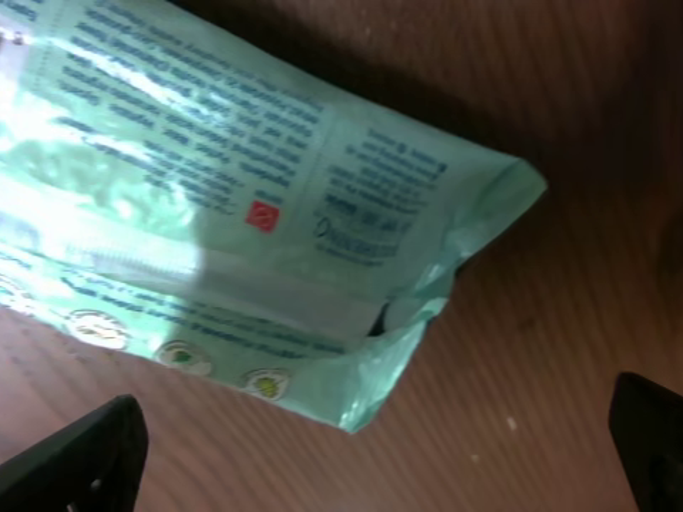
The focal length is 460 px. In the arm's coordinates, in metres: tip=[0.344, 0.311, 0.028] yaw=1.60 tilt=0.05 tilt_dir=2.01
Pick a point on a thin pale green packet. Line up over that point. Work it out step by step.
Thin pale green packet: at (175, 199)
Spot straight below the gripper: (361, 364)
Gap right in the picture ≈ -0.035 m
Gap up in the picture ≈ 0.045 m
Picture right, in the arm's axes = (cos(yaw), sin(yaw)) = (cos(1.60), sin(1.60)) = (-0.029, 1.000)
Picture up, in the arm's axes = (-sin(yaw), cos(yaw)) = (-1.000, -0.029)
Move = gap right × picture right + gap up × picture up = -0.035 × (-0.029, 1.000) + 0.045 × (-1.000, -0.029) = (-0.044, -0.036) m
Goal = tip + move = (0.344, 0.311) + (-0.044, -0.036) = (0.300, 0.275) m
Length of the move = √((-0.044)² + (-0.036)²) = 0.057 m
Lined up to begin with (within 0.02 m)? 0.057 ≥ 0.02, so no
